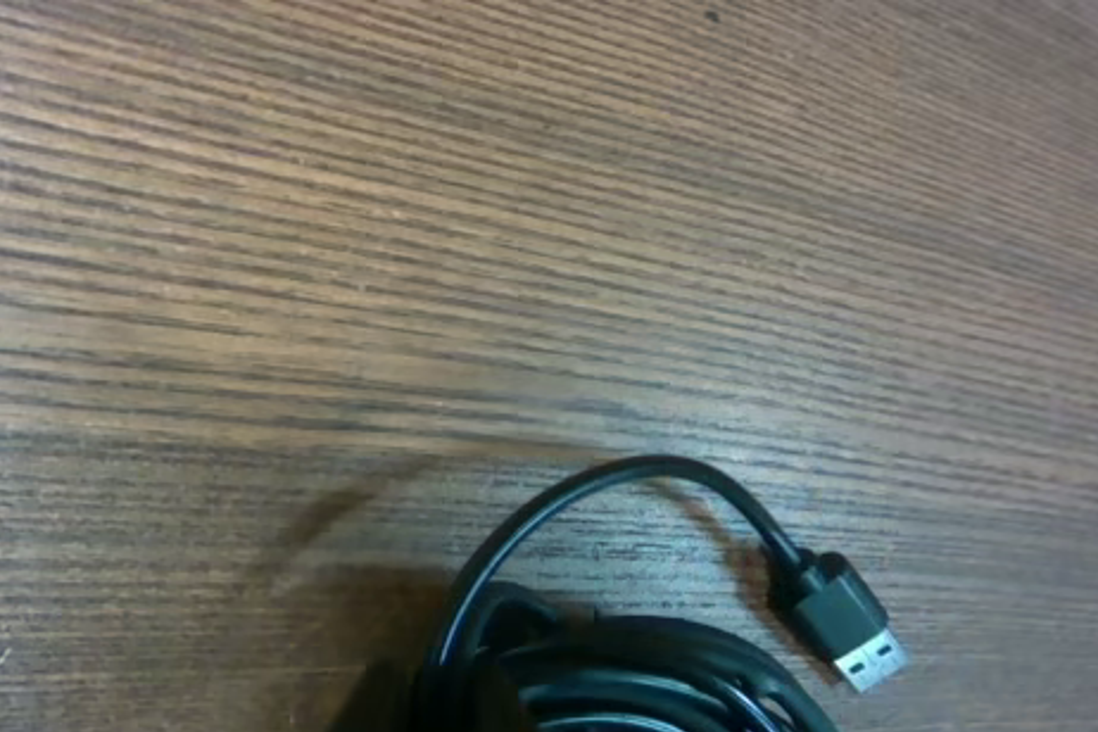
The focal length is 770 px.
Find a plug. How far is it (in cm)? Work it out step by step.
Position in the image: (825, 602)
Edge pixels: (807, 644), (872, 593)
Apparent size = sqrt((872 - 807)**2 + (644 - 593)**2) = 83 px
Physical size ~ 1.5 cm
Distance = focal length * physical size / apparent size = 770 * 1.5 / 83 = 13.9 cm
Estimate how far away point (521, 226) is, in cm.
12.5
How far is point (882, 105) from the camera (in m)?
0.16
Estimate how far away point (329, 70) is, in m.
0.11
